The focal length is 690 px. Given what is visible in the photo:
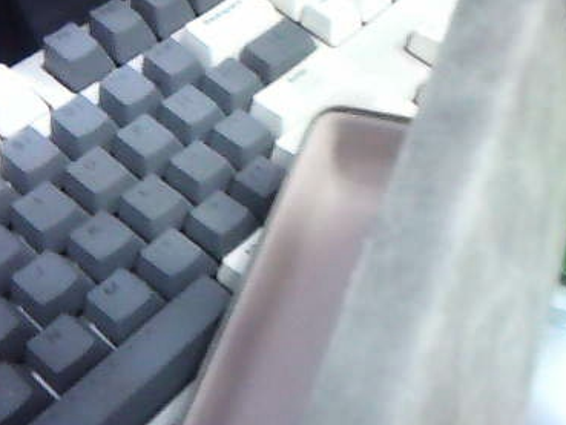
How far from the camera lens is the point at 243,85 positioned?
0.807 feet

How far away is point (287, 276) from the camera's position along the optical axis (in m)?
0.201

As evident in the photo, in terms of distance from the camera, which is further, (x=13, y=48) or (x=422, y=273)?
(x=13, y=48)

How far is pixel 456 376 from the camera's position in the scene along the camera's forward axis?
0.348 feet

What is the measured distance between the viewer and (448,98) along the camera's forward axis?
120 millimetres

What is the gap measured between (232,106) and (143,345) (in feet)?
0.299

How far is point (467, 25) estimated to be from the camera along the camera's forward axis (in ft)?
0.418

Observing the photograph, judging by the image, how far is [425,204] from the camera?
0.360ft

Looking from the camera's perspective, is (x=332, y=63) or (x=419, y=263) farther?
(x=332, y=63)

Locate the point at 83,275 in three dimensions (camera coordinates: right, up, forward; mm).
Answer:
(-55, -18, 202)

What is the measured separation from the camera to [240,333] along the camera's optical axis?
0.618 feet

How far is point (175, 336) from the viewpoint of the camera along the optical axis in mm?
192

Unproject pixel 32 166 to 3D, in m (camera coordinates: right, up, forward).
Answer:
(-0.074, 0.014, 0.221)

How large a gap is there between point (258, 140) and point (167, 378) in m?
0.084

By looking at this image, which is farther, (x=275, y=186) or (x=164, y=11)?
(x=164, y=11)

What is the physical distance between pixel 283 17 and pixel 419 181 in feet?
0.572

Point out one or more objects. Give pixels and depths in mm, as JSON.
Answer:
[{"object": "case", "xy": [430, 336], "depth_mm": 98}, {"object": "keyboard", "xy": [94, 197], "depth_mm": 217}]

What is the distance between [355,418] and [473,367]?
2.8 centimetres
